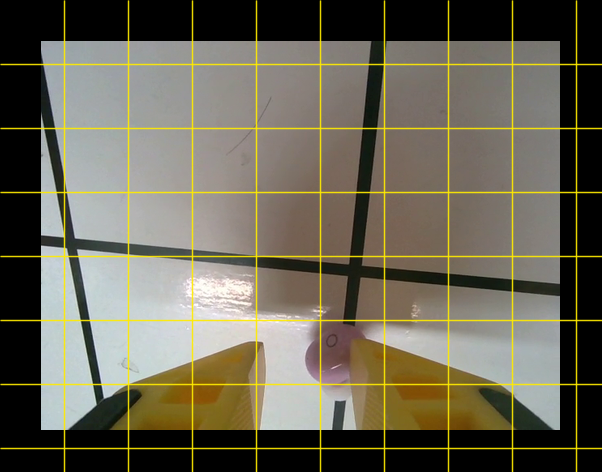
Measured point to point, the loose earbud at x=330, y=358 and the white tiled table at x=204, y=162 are 71 mm apart.
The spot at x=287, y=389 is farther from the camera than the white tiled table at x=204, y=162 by 22 mm.
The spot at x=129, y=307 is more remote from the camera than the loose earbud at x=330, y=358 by 20 mm.
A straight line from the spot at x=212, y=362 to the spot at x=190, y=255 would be 43 mm long.
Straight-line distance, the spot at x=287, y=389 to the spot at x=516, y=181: 102 mm.
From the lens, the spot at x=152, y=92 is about 93 mm away.
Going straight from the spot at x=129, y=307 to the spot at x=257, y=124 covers 81 mm.
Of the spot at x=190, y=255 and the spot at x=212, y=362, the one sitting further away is the spot at x=190, y=255.
